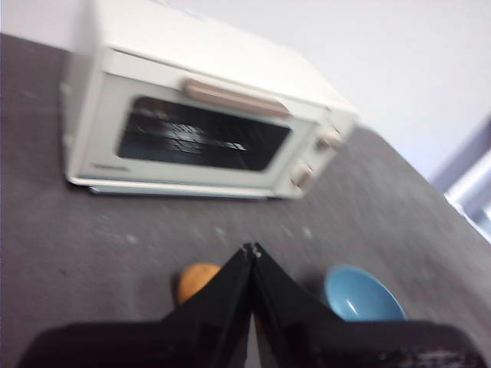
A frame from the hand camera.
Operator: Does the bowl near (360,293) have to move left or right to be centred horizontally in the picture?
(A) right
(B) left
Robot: B
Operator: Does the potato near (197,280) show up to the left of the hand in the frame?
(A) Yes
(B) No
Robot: A
